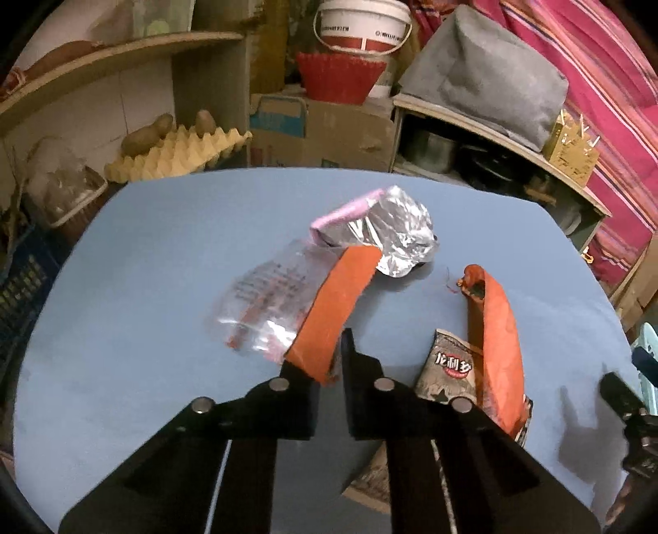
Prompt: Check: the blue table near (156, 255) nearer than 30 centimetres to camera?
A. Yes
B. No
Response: A

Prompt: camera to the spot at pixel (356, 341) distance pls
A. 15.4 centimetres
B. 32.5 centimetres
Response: A

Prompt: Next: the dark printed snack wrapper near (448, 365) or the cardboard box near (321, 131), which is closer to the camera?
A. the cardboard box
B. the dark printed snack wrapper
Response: B

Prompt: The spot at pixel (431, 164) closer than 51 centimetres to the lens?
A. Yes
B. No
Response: B

